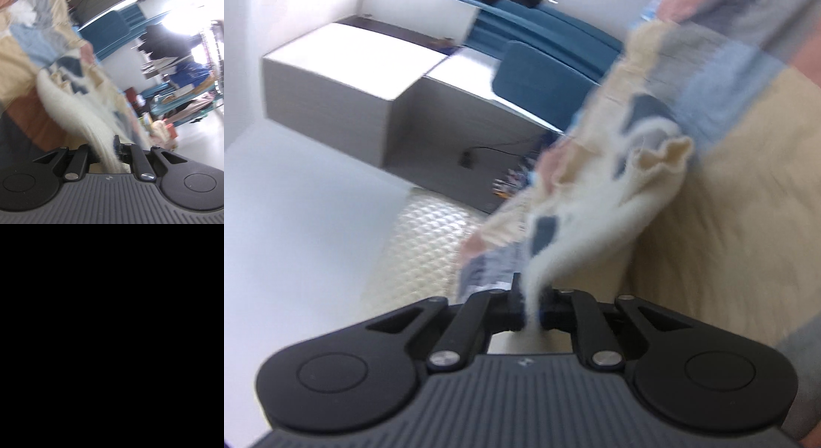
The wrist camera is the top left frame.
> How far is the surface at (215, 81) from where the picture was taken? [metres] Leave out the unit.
1.53
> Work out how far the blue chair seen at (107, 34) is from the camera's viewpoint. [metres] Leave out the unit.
1.31
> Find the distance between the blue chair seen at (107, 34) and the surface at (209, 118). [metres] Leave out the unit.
2.40
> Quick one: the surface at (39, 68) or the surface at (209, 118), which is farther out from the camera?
surface at (209, 118)
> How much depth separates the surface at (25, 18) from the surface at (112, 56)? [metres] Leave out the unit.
1.95
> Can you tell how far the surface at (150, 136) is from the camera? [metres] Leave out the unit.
2.03
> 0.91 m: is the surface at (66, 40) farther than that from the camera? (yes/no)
No
